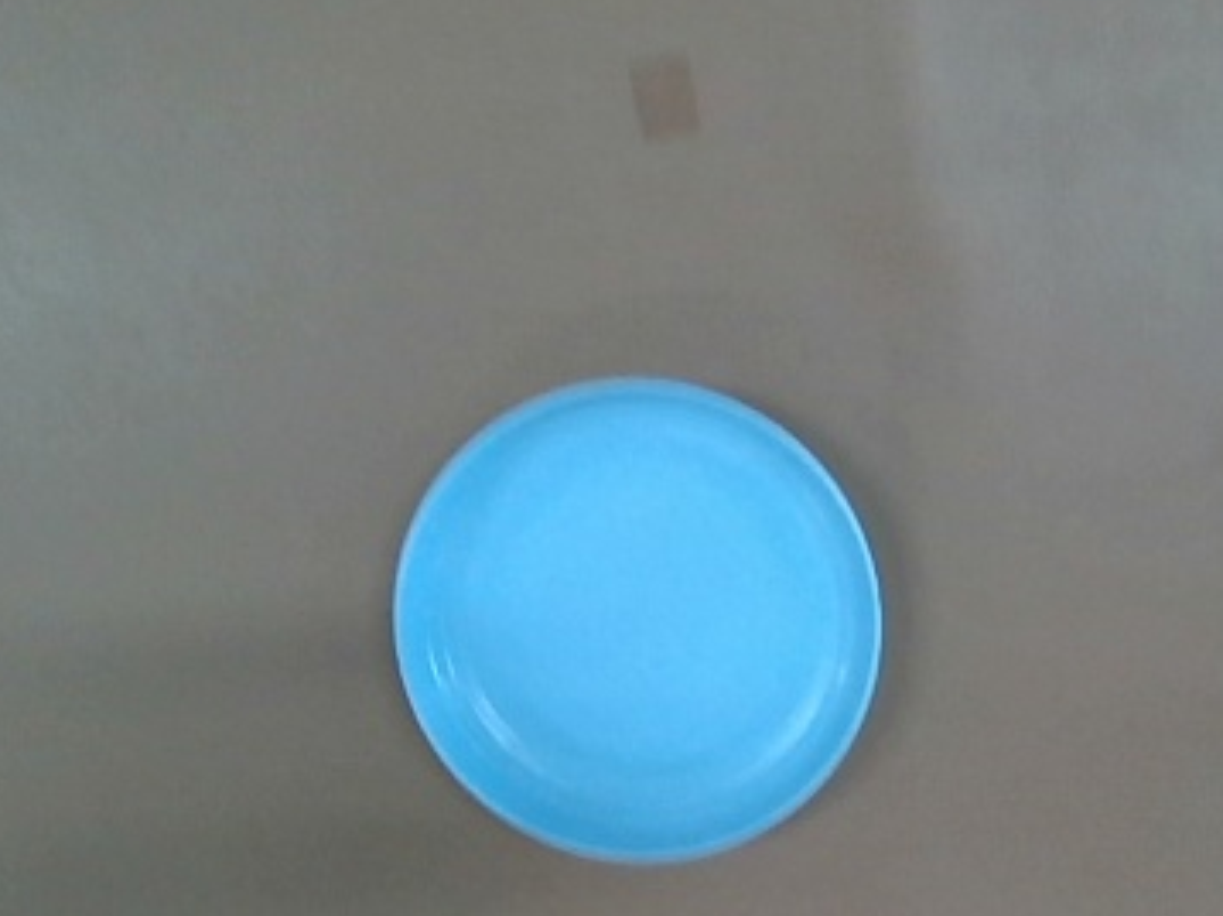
### Set the gripper width for the blue plate near (633, 586): how wide is it? A rough figure will do.
196 mm.

